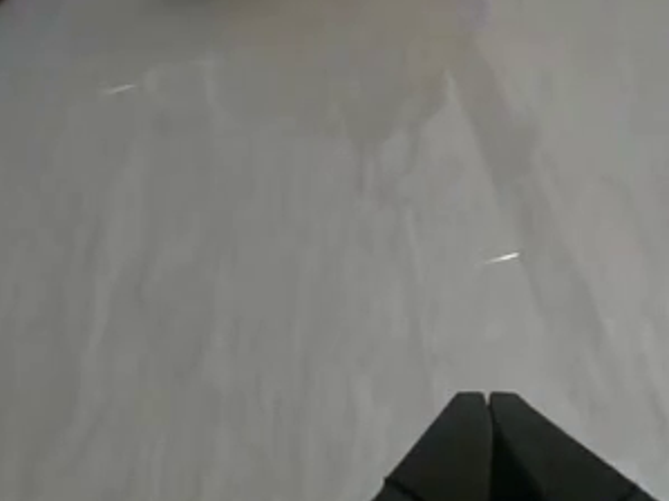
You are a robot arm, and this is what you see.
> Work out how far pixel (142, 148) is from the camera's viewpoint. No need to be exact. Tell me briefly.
It's 301 mm away.
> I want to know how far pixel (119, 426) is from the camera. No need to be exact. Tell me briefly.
The depth is 204 mm.
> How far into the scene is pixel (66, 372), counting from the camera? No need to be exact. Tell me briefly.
Pixel (66, 372) sits about 225 mm away.
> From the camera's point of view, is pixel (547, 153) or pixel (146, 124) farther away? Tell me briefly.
My answer is pixel (146, 124).
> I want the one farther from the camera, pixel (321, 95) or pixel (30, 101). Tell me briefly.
Pixel (30, 101) is the more distant one.
